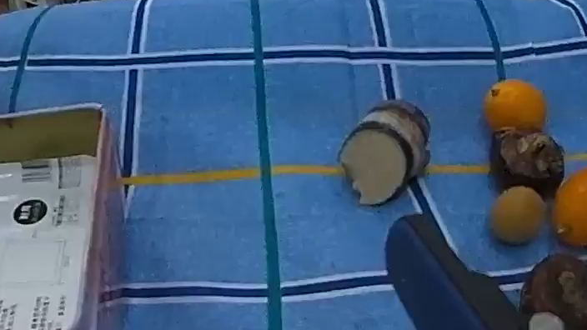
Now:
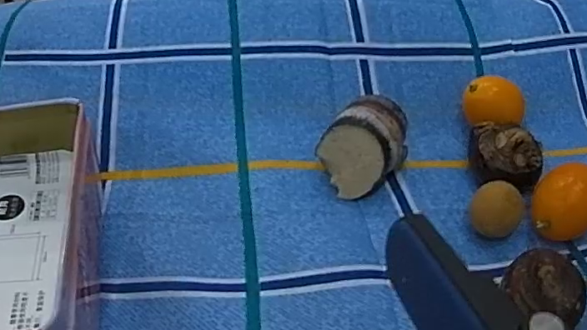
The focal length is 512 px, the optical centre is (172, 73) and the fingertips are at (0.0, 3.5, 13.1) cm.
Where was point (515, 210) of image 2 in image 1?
[536, 215]
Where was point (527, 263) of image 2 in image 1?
[547, 269]
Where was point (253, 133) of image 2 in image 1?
[275, 138]
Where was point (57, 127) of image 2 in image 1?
[79, 132]
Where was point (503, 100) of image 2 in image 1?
[524, 105]
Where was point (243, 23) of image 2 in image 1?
[266, 28]
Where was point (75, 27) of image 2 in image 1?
[98, 31]
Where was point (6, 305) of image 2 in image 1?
[27, 309]
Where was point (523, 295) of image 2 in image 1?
[543, 301]
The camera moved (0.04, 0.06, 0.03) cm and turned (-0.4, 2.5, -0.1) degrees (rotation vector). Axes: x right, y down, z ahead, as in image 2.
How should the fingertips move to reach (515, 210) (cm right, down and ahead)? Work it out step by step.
Match in image 1: (536, 215)
Lens distortion: too large to triangulate
Depth by eye ≈ 18.6 cm
Right of the camera ≈ 15.4 cm
Down from the camera ≈ 6.1 cm
Offset = (right, down, depth) - fingertips = (15.4, 6.1, 18.6) - (0.0, 3.5, 13.1) = (15.4, 2.6, 5.5) cm
Between the fingers? no
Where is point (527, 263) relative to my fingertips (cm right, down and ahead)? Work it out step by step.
Match in image 1: (547, 269)
Lens distortion: too large to triangulate
Depth by eye ≈ 15.0 cm
Right of the camera ≈ 13.5 cm
Down from the camera ≈ 7.2 cm
Offset = (right, down, depth) - fingertips = (13.5, 7.2, 15.0) - (0.0, 3.5, 13.1) = (13.5, 3.7, 1.9) cm
Between the fingers? no
